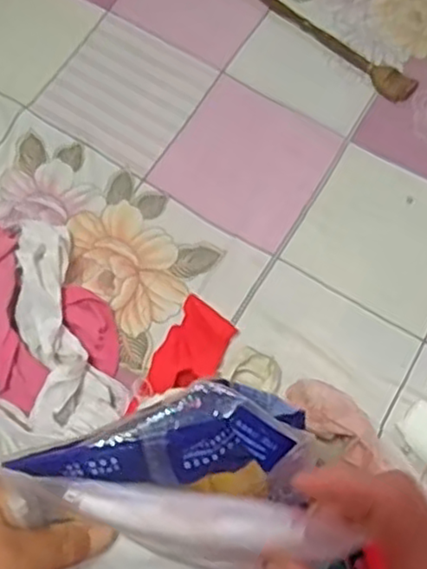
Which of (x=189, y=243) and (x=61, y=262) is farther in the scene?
(x=189, y=243)

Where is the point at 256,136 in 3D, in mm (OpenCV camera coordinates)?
(57, -195, 887)

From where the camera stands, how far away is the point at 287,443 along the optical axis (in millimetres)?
333

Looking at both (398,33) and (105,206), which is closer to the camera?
(105,206)

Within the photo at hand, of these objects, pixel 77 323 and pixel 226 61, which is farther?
pixel 226 61

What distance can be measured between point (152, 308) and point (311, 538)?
49.0cm

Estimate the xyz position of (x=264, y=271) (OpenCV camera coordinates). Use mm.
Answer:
(61, -16, 810)

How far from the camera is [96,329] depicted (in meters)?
0.762

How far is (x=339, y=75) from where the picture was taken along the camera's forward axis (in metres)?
0.912

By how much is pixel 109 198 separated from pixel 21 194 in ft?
0.364

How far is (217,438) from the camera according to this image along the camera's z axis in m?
0.326

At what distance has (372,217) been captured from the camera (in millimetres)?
842

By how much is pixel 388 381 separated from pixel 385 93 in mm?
396

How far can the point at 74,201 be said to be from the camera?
2.788ft

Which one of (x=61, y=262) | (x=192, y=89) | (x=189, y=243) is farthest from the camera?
(x=192, y=89)

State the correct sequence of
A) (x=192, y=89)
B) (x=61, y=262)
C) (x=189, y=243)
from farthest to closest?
(x=192, y=89) > (x=189, y=243) > (x=61, y=262)

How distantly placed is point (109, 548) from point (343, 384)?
42.9cm

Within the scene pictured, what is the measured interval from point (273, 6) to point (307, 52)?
0.095 metres

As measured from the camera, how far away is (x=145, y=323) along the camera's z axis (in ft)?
2.592

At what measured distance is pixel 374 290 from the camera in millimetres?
801

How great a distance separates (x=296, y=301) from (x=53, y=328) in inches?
10.99

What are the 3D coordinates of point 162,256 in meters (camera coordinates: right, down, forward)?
(-0.062, -0.034, 0.817)

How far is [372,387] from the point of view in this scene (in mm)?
748
